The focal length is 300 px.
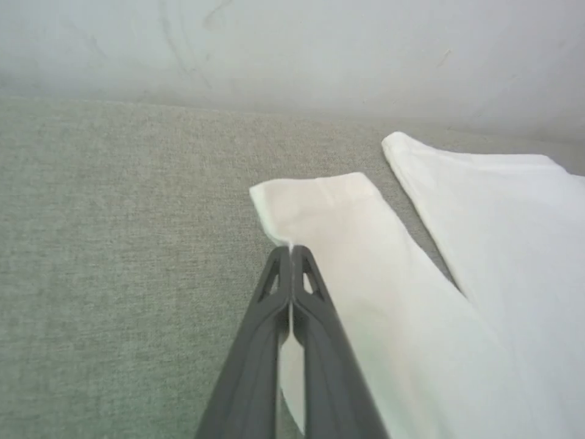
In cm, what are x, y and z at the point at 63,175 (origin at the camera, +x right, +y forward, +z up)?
(-11.1, 14.6, 2.1)

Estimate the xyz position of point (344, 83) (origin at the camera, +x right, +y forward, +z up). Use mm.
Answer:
(51, 288, 133)

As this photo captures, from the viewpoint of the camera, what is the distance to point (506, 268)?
188 millimetres

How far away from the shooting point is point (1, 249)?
0.396ft

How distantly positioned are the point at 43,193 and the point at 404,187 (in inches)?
8.39

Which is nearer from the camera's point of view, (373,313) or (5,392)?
(5,392)

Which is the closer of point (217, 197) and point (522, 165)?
point (217, 197)

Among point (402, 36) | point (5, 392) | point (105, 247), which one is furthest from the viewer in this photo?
point (402, 36)

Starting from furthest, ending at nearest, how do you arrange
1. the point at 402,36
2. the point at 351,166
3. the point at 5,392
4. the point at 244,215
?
the point at 402,36 > the point at 351,166 > the point at 244,215 > the point at 5,392

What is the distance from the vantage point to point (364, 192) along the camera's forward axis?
19.8 centimetres

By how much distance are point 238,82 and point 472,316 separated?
0.860 ft

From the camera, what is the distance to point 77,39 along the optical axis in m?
0.229

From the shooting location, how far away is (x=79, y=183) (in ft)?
0.476

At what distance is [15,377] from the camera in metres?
0.103

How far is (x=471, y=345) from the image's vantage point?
0.488ft

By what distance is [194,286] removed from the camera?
131 mm

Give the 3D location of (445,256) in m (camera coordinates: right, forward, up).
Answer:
(0.096, 0.185, -0.023)

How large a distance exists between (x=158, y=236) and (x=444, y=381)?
14.7 centimetres

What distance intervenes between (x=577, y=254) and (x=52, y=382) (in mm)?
312

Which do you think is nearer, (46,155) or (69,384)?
(69,384)

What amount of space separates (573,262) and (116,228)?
28.7 cm

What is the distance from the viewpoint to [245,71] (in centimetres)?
26.9

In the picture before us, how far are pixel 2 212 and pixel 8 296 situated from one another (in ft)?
0.129
